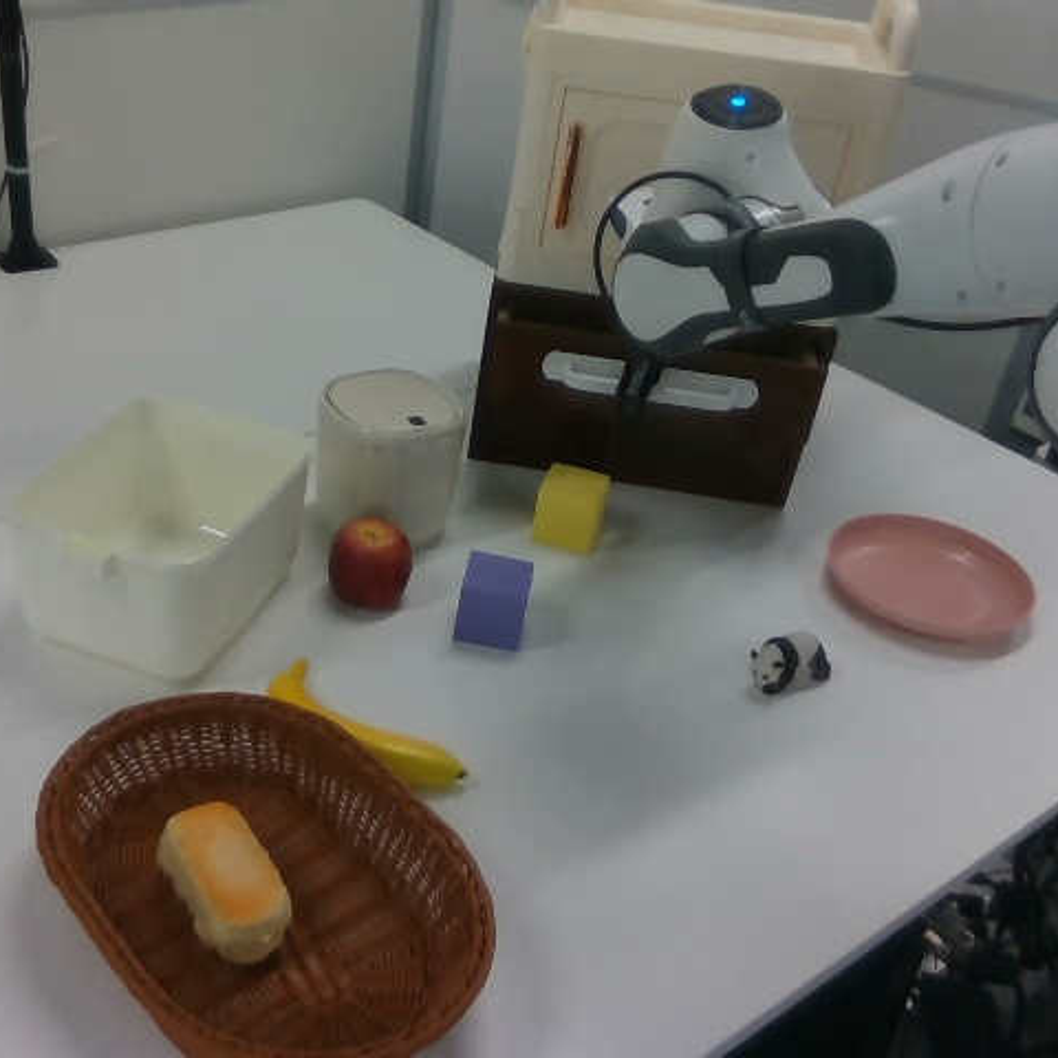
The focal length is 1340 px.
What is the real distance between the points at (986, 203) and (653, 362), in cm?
44.5
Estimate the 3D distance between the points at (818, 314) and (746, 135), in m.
0.199
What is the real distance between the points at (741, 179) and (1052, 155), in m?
0.299
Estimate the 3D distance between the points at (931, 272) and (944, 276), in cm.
0.8
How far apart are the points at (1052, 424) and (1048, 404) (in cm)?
1.1
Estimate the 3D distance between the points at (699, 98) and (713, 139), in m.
0.041
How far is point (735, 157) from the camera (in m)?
0.995
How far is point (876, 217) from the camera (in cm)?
81.1
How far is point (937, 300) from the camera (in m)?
0.809
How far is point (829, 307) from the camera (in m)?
0.846
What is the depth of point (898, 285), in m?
0.813
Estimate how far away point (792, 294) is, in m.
0.864
